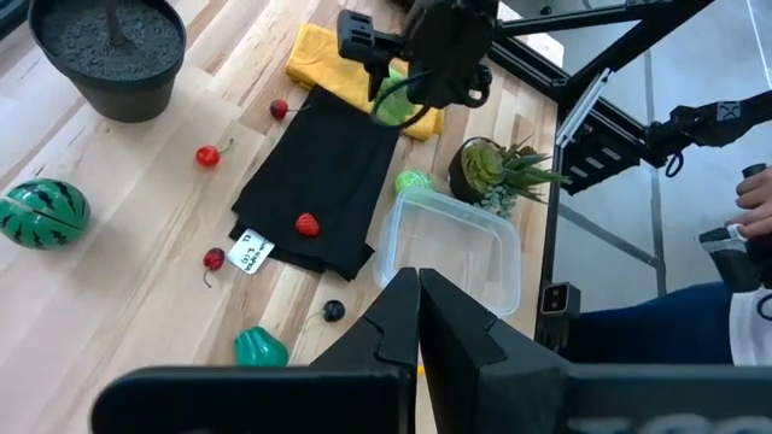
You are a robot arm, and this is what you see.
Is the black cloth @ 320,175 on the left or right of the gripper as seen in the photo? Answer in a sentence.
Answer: Relative to my fingers, the black cloth @ 320,175 is on my left.
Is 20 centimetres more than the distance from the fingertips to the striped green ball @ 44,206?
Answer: nope
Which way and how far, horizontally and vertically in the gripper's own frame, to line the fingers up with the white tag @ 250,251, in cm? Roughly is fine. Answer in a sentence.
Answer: To center the white tag @ 250,251 on the tool axis, the gripper moves 17 centimetres to the left and 13 centimetres down.
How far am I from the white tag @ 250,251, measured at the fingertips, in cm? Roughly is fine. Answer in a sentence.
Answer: The Euclidean distance from the gripper fingertips to the white tag @ 250,251 is 36 centimetres.
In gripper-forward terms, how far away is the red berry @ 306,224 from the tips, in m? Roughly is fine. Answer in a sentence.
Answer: Ignoring sideways offset, the red berry @ 306,224 is ahead of the fingertips along the gripper's pointing direction by 0.33 metres.
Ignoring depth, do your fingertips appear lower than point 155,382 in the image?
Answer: Nope.
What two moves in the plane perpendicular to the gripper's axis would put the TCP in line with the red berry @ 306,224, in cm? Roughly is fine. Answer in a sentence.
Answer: The sideways and vertical offset from the gripper's axis to the red berry @ 306,224 is 11 centimetres to the left and 10 centimetres down.
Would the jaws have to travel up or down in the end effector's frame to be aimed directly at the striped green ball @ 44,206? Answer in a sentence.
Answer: To aim directly at the striped green ball @ 44,206, the end effector must shift, in its own frame, down.
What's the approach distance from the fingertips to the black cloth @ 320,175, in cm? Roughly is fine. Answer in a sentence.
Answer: Depth-wise, along the approach, the black cloth @ 320,175 lies in front of the fingers by 39 centimetres.
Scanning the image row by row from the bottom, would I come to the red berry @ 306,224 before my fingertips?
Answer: Nope.
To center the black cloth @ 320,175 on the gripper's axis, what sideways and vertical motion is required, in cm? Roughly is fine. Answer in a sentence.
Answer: The alignment correction needed for the black cloth @ 320,175 in gripper coordinates is 10 centimetres to the left and 6 centimetres down.
